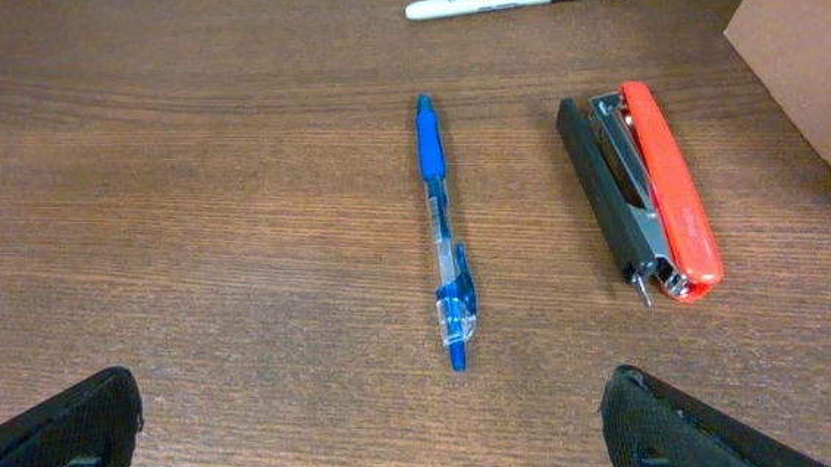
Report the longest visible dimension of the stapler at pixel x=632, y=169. 10.1cm.
